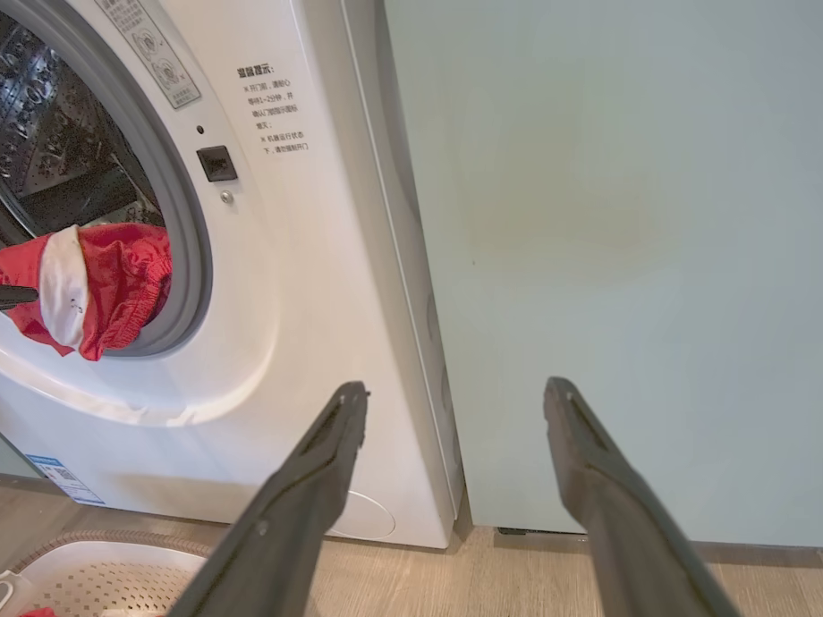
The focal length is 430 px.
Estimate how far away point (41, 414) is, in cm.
50.3
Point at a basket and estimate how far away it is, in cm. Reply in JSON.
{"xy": [112, 578], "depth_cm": 47.1}
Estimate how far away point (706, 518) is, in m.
0.41
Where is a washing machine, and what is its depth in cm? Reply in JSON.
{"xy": [190, 117], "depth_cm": 27.1}
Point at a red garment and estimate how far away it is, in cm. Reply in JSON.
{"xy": [104, 265], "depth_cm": 36.8}
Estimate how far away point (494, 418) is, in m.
0.37
